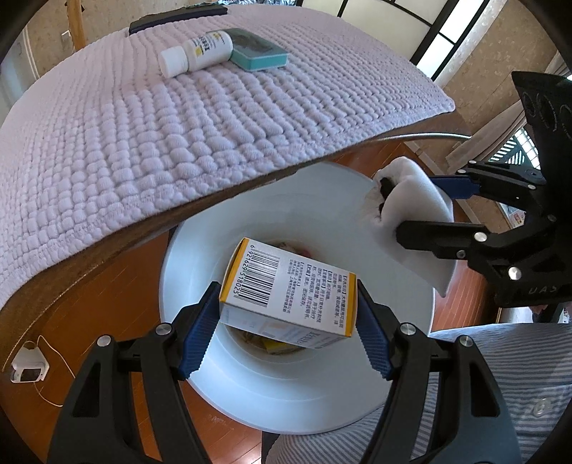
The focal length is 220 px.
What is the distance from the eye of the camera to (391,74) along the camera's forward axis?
0.205 m

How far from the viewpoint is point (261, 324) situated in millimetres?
90

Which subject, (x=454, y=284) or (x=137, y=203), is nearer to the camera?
(x=137, y=203)

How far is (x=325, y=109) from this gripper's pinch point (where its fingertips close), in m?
0.130

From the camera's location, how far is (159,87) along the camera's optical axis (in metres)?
0.122

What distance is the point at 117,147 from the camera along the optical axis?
3.87 inches

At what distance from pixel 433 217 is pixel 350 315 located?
67 mm

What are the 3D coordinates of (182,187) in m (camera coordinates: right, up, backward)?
(-0.049, 0.022, -0.099)

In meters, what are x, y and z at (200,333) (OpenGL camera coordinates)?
(-0.032, -0.039, -0.074)

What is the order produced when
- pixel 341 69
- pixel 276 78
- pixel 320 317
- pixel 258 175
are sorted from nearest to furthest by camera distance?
pixel 320 317, pixel 258 175, pixel 276 78, pixel 341 69

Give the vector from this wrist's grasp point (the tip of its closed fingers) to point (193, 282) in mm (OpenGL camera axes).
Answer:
(-82, -11, -56)

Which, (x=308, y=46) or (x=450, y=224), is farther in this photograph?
(x=308, y=46)

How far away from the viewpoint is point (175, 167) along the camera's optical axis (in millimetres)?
102

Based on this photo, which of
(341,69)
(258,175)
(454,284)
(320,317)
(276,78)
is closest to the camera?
(320,317)

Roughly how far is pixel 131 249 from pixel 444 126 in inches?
13.32

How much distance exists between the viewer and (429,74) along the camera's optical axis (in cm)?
95.4

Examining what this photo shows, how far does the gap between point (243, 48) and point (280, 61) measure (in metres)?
0.034

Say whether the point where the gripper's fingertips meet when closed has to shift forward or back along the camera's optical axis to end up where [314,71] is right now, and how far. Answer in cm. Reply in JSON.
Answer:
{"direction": "forward", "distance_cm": 3.0}

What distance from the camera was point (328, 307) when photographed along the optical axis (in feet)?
0.288

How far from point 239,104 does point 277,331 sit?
5.48 inches

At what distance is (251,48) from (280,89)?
2.17 inches

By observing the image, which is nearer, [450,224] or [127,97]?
[450,224]

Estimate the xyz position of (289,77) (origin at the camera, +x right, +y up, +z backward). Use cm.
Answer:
(0.6, 12.7, -14.7)

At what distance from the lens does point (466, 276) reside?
1.186 m

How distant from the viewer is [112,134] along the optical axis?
10.1cm

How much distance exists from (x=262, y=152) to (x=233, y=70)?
0.094 meters

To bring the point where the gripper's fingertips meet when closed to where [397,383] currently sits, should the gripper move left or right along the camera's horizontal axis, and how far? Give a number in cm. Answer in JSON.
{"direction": "right", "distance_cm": 3.5}
